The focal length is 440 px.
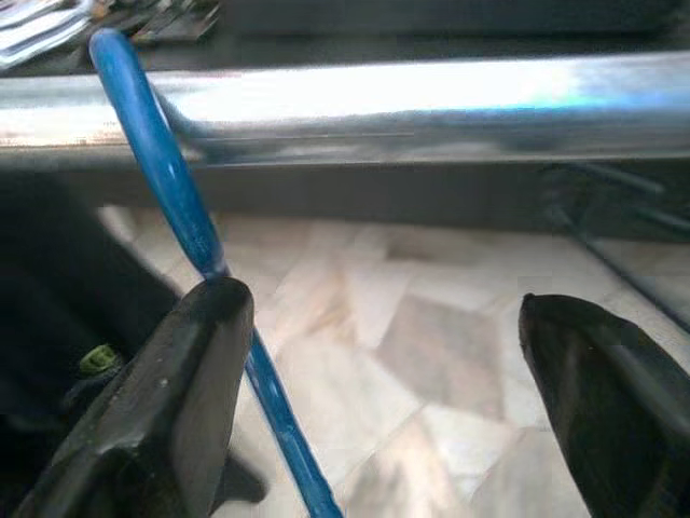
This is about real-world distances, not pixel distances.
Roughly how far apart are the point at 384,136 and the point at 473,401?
2.914ft

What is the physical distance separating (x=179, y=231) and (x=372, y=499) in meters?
0.83

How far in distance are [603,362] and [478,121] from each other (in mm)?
60

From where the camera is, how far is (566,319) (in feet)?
0.27

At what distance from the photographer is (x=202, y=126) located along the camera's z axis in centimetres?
10.7

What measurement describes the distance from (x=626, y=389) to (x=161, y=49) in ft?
3.17

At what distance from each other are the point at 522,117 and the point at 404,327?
3.101 ft

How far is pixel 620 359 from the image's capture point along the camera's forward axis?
0.07m

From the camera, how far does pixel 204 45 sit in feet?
2.75

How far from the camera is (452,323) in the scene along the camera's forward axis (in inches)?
40.25

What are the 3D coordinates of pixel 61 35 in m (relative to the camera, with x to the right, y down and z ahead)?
(-0.587, -0.450, 0.882)

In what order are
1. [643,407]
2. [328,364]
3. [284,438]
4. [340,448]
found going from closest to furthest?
[643,407]
[284,438]
[340,448]
[328,364]

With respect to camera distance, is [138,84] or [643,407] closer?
[643,407]

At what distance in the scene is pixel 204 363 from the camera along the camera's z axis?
0.07 meters

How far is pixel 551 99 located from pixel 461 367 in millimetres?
911

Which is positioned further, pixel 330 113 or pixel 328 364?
pixel 328 364

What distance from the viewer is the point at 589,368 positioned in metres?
0.07

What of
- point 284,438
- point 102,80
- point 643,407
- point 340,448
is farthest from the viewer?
point 340,448

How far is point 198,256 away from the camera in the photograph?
4.11 inches

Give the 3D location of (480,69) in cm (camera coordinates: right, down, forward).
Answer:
(3.1, -4.6, 10.6)

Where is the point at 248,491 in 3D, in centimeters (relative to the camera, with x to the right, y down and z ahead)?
(-18.5, 42.2, 78.2)

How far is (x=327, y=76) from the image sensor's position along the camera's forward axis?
10.9 centimetres
